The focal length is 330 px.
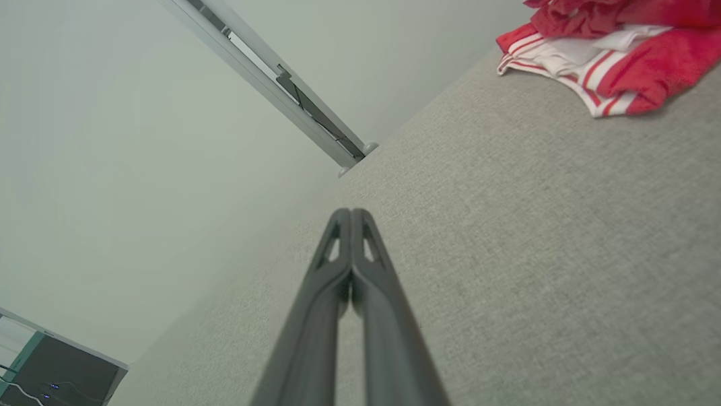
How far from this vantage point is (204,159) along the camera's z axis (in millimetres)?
744

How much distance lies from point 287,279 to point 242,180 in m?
0.50

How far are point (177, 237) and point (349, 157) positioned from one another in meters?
0.50

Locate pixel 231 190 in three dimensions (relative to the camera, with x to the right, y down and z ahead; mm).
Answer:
(-314, -31, 791)

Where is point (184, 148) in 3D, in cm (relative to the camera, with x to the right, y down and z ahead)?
(-39.5, -12.3, 72.6)

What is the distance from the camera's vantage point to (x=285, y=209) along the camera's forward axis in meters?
0.83

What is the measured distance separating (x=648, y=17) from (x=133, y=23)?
2.476ft

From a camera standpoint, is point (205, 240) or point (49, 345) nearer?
point (205, 240)

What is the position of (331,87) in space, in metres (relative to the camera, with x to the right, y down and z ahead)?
(-0.063, -0.248, 0.703)

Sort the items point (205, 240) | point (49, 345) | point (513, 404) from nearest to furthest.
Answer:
1. point (513, 404)
2. point (205, 240)
3. point (49, 345)

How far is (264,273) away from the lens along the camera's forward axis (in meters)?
0.40

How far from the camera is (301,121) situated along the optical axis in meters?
0.73

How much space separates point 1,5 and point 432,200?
85.2 cm

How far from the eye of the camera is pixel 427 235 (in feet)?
0.78

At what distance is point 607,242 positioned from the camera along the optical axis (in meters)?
0.16

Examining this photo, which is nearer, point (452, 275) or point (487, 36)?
point (452, 275)

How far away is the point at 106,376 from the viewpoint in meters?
1.82

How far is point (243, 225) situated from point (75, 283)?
0.53m

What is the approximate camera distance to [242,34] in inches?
24.90

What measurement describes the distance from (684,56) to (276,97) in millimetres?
647

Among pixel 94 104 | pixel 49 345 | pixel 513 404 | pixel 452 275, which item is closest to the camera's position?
pixel 513 404

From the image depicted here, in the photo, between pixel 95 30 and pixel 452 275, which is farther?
pixel 95 30

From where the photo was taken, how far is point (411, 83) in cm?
71.3
